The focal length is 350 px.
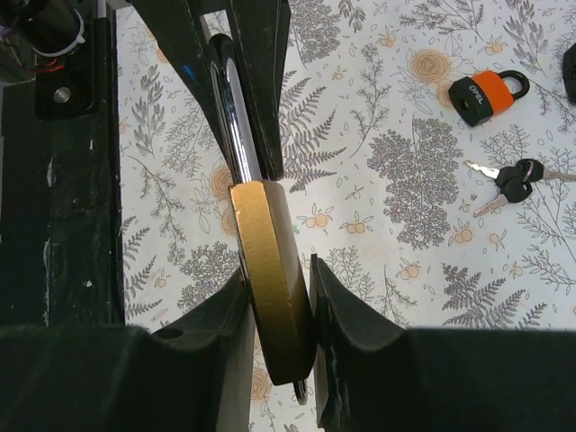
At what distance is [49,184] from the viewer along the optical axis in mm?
372

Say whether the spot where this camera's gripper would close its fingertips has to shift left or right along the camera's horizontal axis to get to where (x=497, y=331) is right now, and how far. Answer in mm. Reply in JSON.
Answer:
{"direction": "right", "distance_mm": 22}

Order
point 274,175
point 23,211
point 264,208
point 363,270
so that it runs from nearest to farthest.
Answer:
point 264,208 < point 274,175 < point 363,270 < point 23,211

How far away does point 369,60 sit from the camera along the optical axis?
373mm

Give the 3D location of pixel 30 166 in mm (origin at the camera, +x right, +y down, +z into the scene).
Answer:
(-280, -58, 380)

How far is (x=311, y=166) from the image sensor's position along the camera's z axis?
1.146 ft

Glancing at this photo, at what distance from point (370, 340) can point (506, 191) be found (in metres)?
0.311

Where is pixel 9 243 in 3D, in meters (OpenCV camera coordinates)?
(-0.287, 0.024, 0.359)

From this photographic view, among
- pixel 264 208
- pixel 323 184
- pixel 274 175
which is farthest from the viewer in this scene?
pixel 323 184

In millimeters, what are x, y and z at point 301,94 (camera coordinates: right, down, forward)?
(14, -132, 371)

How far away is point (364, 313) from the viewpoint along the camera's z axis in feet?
0.286

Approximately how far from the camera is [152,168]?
0.365m

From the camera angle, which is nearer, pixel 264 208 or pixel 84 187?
pixel 264 208

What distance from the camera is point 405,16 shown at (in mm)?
383

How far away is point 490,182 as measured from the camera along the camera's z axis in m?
0.329

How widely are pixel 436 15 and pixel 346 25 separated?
0.096 m

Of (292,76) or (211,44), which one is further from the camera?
(292,76)

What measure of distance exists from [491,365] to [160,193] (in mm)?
360

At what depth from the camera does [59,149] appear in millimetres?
383

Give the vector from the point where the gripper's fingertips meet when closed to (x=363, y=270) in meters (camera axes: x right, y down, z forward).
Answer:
(0.069, 0.027, 0.171)

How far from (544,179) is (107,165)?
1.422 ft

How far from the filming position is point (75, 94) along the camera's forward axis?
15.40 inches

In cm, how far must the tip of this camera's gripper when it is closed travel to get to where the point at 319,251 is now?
18.1

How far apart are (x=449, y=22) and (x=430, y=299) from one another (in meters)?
0.293

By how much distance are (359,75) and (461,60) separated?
0.347ft

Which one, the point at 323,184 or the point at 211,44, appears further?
the point at 323,184

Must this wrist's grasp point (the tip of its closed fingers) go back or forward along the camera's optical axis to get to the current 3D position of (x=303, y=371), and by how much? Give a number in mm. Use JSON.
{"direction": "back", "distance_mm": 58}
